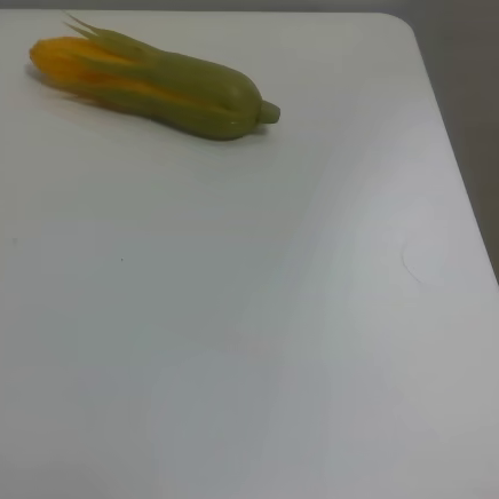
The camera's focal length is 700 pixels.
> To grasp the corn cob located at 157,86, what opening width is needed?
About 5.0 cm.
> From this vantage point, how far off is the corn cob located at 157,86?
About 51.9 cm.
> How long is the corn cob located at 157,86 from one end to the other?
About 19.4 cm.
